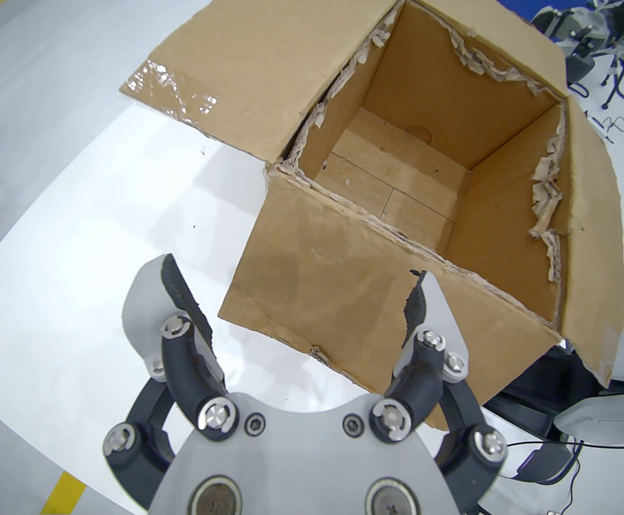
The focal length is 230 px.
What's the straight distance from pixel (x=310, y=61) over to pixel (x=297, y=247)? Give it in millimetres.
~142 millimetres.
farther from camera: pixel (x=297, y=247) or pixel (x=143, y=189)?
Pixel (x=143, y=189).
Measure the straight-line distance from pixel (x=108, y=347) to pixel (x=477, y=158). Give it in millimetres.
~564 millimetres.
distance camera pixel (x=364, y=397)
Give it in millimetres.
~62 millimetres.
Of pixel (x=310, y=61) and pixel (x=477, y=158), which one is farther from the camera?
Pixel (x=477, y=158).
